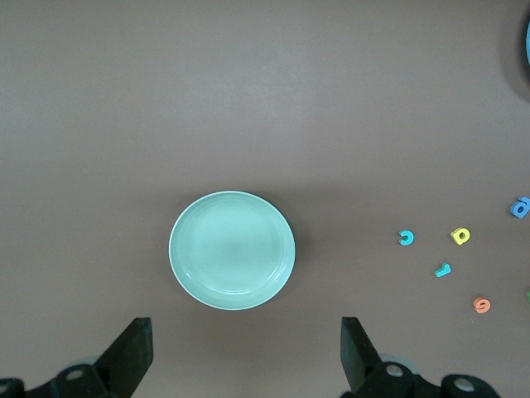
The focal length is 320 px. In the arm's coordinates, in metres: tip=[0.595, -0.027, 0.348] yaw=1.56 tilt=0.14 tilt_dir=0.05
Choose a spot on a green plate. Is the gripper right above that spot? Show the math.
Green plate: at (233, 251)
Going straight down, the gripper lands at: (259, 190)
Error right in the picture ≈ -0.044 m
Error up in the picture ≈ -0.098 m
Picture right, in the arm's axes = (cos(yaw), sin(yaw)) = (cos(1.56), sin(1.56)) = (0.011, 1.000)
Picture up, in the arm's axes = (-sin(yaw), cos(yaw)) = (-1.000, 0.011)
Move = error right * picture right + error up * picture up = -0.044 * (0.011, 1.000) + (-0.098) * (-1.000, 0.011) = (0.098, -0.045) m
Target = tip + move = (0.595, -0.027) + (0.098, -0.045) = (0.693, -0.072) m
Distance to move = sqrt(0.098^2 + (-0.045)^2) = 0.108 m
Lined up (within 0.02 m)? 0.108 >= 0.02, so no
